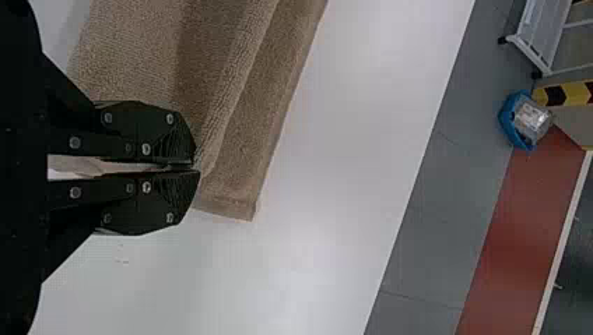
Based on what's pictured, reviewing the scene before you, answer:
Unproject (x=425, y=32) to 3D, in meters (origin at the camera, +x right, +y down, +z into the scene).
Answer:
(0.144, -0.155, 0.349)

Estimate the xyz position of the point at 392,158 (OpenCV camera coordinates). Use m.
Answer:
(0.103, -0.009, 0.343)

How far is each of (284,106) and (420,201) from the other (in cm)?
139.8

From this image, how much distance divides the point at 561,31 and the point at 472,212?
118.9 centimetres

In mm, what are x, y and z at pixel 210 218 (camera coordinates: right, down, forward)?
(-78, 45, 262)

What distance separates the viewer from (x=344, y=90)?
0.310m

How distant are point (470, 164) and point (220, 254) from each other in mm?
1720

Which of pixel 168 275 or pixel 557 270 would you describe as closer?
pixel 168 275

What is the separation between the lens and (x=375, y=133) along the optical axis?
1.083ft

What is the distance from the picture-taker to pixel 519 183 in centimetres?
188.6

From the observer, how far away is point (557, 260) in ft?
7.137

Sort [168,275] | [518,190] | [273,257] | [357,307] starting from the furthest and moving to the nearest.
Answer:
[518,190]
[357,307]
[273,257]
[168,275]

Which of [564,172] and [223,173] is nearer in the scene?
[223,173]

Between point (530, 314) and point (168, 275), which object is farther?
point (530, 314)

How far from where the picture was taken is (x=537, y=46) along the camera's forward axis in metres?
1.682

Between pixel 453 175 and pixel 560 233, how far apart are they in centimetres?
126.3

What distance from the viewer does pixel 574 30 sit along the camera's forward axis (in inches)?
68.16

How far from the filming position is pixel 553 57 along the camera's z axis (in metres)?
1.752

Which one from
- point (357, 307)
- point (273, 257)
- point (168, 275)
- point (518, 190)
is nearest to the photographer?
point (168, 275)

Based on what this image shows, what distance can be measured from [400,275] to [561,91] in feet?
4.550

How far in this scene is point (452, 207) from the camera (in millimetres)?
1622

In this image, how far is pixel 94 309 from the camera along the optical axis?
0.751 feet

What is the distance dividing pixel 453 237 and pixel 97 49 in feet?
5.921
